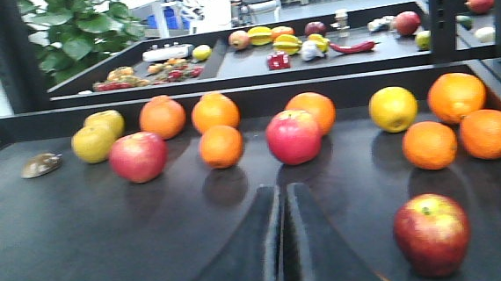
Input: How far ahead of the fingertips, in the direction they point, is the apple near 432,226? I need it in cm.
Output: Around 25.5 cm.
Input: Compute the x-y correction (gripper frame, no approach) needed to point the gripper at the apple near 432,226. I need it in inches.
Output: 6.0 in to the right, 7.5 in down.
